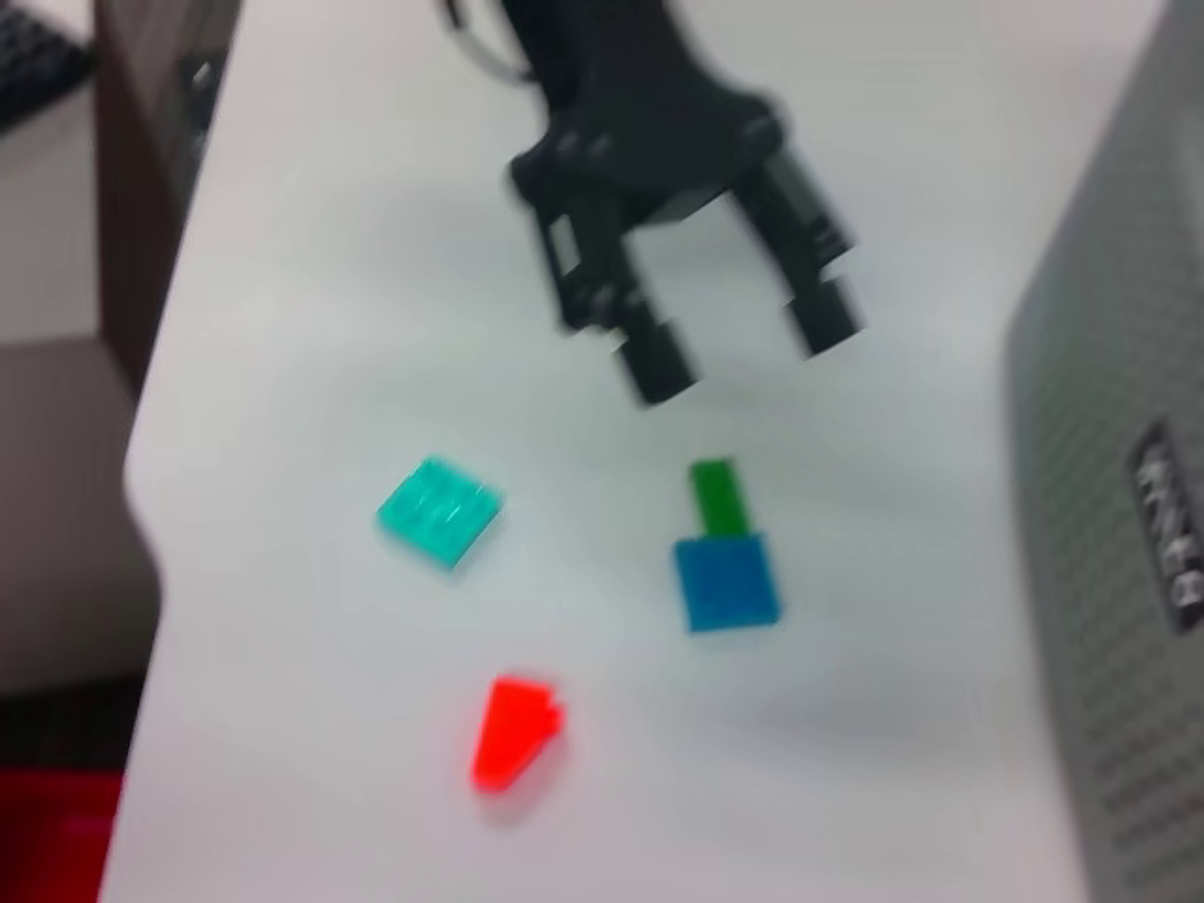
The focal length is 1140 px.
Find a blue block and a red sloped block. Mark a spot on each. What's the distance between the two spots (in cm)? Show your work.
Blue block: pixel (728, 591), depth ≈ 38.7 cm
Red sloped block: pixel (523, 713), depth ≈ 35.5 cm
Difference in the image plane ≈ 7.5 cm
Depth difference = 38.7 - 35.5 = 3.2 cm
Straight-line distance = √(difference in the image plane² + depth difference²) = √(7.5² + 3.2²) = 8.2 cm
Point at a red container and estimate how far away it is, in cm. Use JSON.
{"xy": [57, 817], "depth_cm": 77.3}
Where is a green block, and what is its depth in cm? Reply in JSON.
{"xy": [717, 490], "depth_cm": 41.7}
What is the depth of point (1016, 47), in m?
0.570
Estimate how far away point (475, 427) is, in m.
0.427
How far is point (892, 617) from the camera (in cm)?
39.4
